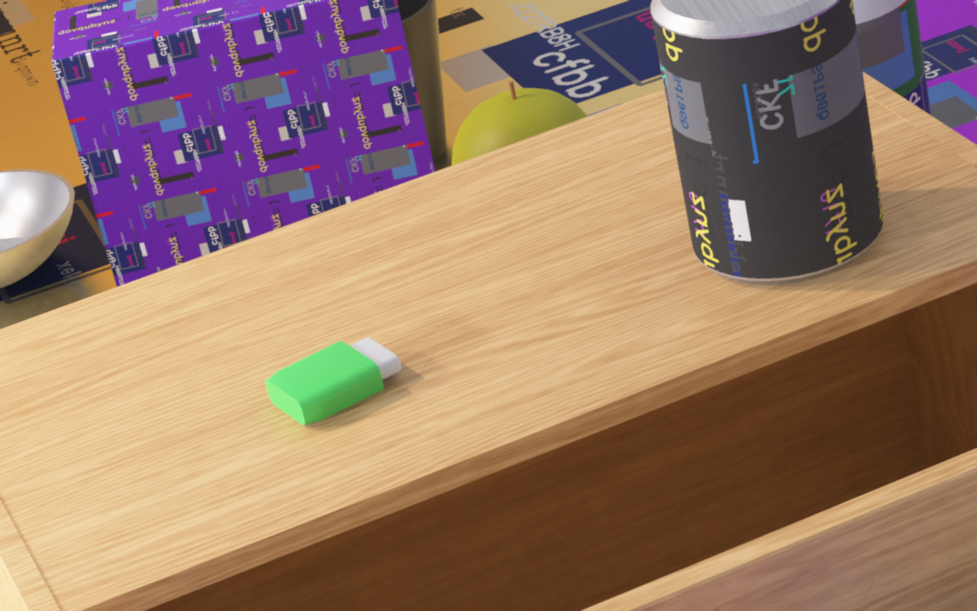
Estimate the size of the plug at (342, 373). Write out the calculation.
Real size ≈ 4.7 cm
Edges: (277, 406), (389, 350)
Apparent size = √((389 - 277)² + (406 - 350)²) = 125 px
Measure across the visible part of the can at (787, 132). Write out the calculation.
Real size ≈ 7.3 cm
Edges: (675, 148), (868, 121)
Apparent size = √((868 - 675)² + (148 - 121)²) = 195 px
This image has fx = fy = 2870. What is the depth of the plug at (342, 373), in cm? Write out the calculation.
Distance from the camera = focal length · real size / apparent size = 2870 · 4.7 / 125 = 107.9 cm
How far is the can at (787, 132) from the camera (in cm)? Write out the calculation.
Distance from the camera = focal length · real size / apparent size = 2870 · 7.3 / 195 = 107.4 cm
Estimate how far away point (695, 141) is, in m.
1.065
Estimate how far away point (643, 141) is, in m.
1.212
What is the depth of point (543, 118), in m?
1.500
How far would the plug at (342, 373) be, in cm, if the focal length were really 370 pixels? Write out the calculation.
Distance from the camera = focal length · real size / apparent size = 370 · 4.7 / 125 = 13.9 cm
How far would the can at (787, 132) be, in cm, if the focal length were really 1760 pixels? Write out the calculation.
Distance from the camera = focal length · real size / apparent size = 1760 · 7.3 / 195 = 65.9 cm
